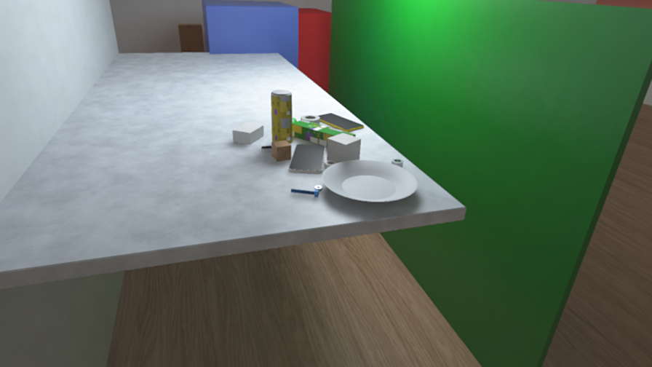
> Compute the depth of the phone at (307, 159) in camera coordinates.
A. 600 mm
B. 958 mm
B
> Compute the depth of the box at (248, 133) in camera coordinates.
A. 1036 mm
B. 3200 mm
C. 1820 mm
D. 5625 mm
A
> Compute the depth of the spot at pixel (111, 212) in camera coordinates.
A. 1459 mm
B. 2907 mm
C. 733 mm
C
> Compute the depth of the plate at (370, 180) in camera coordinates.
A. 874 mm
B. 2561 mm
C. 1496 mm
A
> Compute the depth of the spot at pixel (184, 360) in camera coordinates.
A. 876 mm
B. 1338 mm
B
